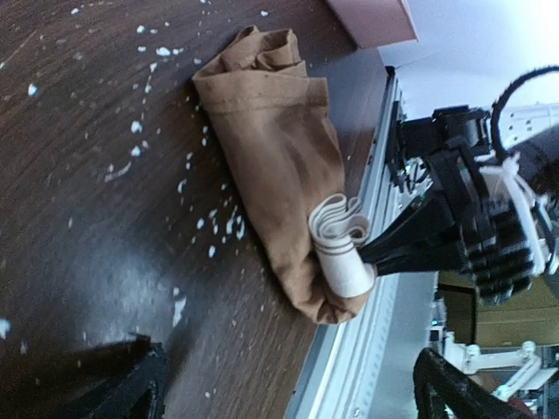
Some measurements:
[request] How much must you move, and which ways, to put your fingers on the brown cloth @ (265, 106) (cm)? Tell me briefly.
[reply] Should be 1.3 centimetres left, 7.9 centimetres up and 8.2 centimetres forward.
